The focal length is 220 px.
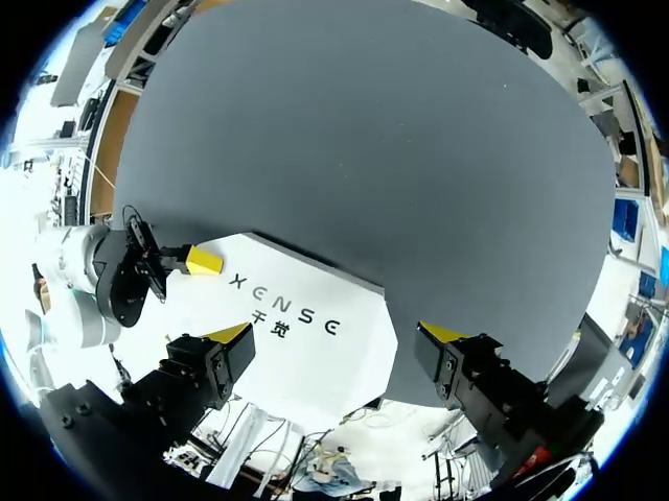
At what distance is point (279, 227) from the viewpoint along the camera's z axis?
28.9 centimetres

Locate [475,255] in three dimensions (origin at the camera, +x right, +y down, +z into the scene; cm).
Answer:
(18.4, 0.6, 25.1)

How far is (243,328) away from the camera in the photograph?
99 mm

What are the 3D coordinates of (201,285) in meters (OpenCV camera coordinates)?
(-0.134, 0.034, 0.187)

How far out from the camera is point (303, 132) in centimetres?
26.0

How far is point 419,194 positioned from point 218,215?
28.8cm

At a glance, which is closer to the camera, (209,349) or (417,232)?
(209,349)

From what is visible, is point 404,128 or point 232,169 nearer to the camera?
point 404,128

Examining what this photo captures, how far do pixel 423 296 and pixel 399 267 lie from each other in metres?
0.054

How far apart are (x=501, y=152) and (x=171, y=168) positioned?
542 millimetres

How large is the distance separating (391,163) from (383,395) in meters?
0.362

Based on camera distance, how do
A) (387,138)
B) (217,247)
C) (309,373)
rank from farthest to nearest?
(387,138)
(217,247)
(309,373)

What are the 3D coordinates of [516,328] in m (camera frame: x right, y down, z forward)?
(0.296, 0.127, 0.255)

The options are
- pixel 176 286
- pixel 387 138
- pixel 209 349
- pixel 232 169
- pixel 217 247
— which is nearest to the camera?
pixel 209 349

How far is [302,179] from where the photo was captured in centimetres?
27.2

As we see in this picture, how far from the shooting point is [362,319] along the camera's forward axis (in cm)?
20.5

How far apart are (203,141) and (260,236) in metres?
0.201

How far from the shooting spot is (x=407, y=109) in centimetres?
23.2

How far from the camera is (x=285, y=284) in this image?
21.3 cm

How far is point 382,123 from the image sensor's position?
0.242 meters

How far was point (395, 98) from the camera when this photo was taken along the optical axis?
0.232m

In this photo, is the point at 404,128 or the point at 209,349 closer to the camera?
the point at 209,349

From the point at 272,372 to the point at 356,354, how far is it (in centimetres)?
7.4
